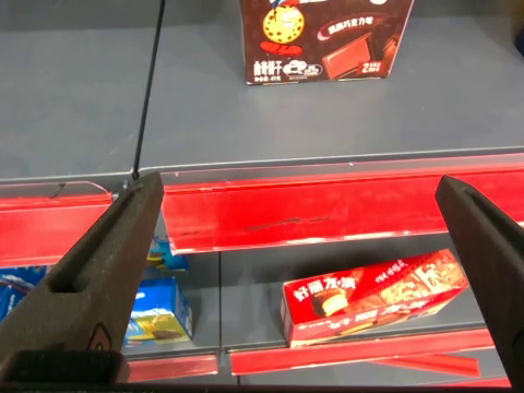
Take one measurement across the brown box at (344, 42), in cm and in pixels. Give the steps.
Real size ≈ 8.8 cm
Endpoints: (245, 42), (400, 42)
Size in the image = 400 - 245 = 155 px
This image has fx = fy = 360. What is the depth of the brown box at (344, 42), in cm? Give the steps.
Depth = focal length × real size / size in the image = 360 × 8.8 / 155 = 20.4 cm
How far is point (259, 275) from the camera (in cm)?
56.6
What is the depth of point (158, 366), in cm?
49.3
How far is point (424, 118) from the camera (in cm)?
20.2
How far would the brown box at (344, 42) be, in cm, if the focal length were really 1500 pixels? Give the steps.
Depth = focal length × real size / size in the image = 1500 × 8.8 / 155 = 85.2 cm
